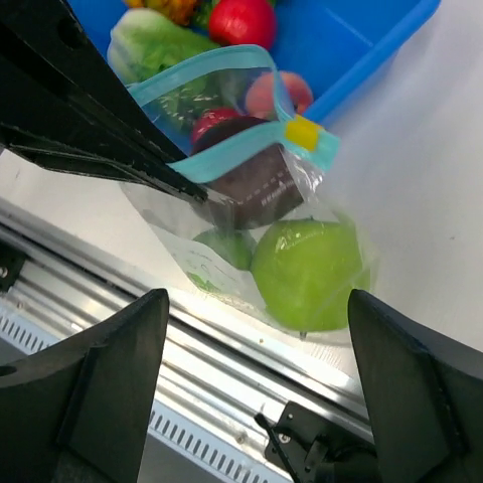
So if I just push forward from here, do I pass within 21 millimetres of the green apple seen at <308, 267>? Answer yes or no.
No
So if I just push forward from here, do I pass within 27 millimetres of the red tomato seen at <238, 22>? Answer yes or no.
No
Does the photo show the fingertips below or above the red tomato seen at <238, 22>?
Below
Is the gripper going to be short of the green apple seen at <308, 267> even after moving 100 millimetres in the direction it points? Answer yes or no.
No
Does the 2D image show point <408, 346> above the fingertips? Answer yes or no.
No
